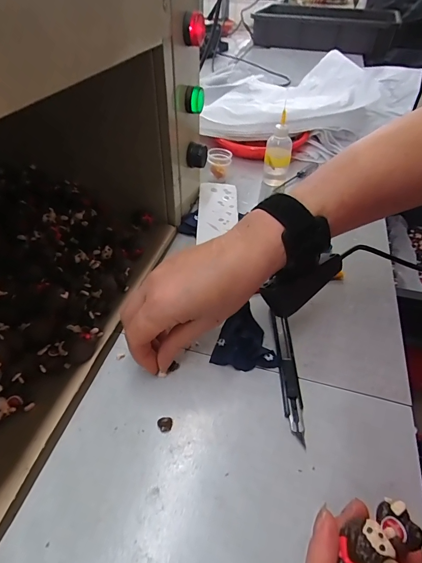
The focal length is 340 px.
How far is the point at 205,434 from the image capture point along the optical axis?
0.268m

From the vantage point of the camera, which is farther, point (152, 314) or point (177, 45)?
point (177, 45)

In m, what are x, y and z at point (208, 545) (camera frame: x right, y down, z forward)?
(-0.002, 0.166, 0.217)

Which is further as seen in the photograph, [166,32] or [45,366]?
[166,32]

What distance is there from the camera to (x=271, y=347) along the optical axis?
32.3 cm

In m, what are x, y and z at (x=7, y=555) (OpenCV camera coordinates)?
(-0.125, 0.168, 0.211)

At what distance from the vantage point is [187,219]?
465 mm

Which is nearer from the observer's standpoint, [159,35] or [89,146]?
[159,35]

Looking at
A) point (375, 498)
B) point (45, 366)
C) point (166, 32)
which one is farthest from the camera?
point (166, 32)

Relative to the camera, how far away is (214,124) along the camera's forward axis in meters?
0.619

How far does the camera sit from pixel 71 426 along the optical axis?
0.884 feet

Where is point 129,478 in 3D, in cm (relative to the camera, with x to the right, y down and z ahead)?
(-5.8, 14.0, 24.4)

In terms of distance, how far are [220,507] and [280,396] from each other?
9.5 cm

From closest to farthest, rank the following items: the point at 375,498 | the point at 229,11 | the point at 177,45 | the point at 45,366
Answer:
1. the point at 375,498
2. the point at 45,366
3. the point at 177,45
4. the point at 229,11

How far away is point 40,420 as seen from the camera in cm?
25.8

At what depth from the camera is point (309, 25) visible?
131.7 centimetres

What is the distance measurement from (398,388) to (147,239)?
29.7 centimetres

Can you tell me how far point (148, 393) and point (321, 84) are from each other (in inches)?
30.33

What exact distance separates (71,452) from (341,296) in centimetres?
30.0

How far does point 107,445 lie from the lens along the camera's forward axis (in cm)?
26.0

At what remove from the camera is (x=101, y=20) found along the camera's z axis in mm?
236

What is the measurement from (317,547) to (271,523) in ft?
0.227

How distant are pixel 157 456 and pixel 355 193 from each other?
0.795 feet
